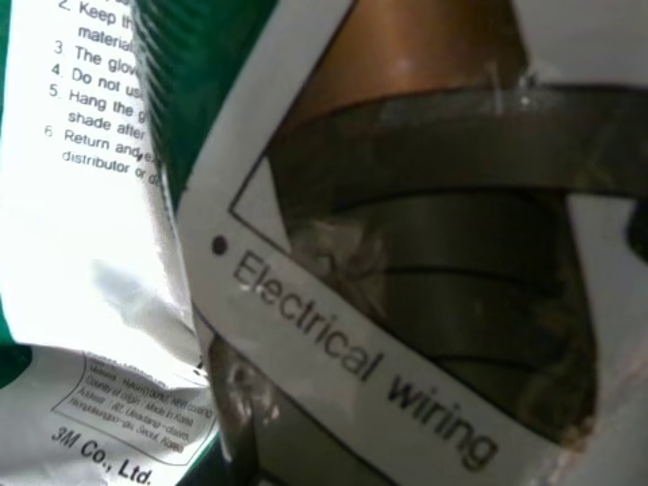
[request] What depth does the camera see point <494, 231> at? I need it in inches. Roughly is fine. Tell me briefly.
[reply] Point <494, 231> lies at roughly 2 inches from the camera.
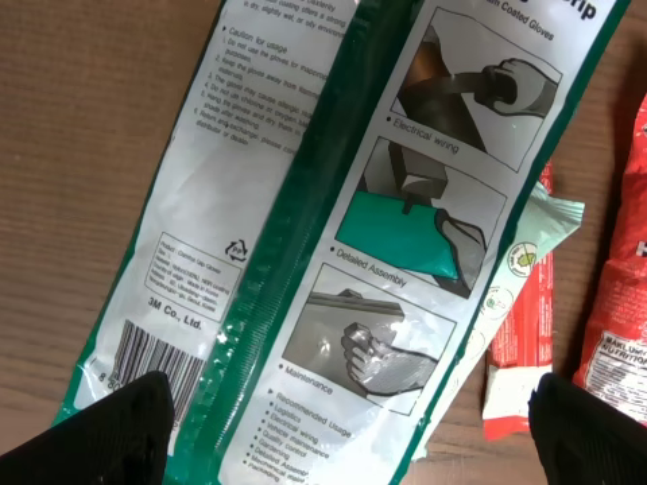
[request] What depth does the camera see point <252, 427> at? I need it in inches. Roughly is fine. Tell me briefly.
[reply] Point <252, 427> lies at roughly 6 inches from the camera.
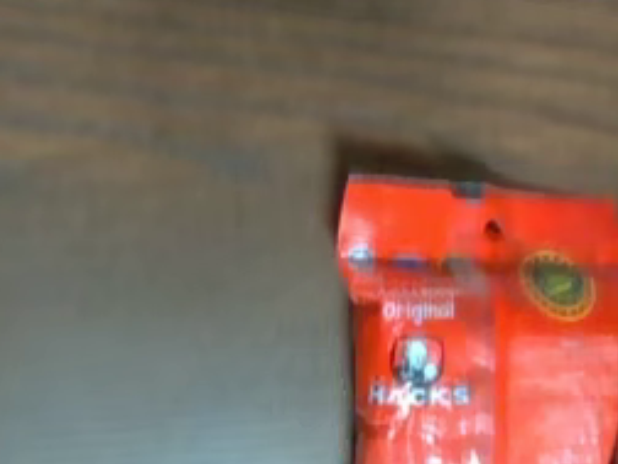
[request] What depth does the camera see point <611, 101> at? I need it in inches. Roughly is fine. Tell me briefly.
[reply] Point <611, 101> lies at roughly 12 inches from the camera.
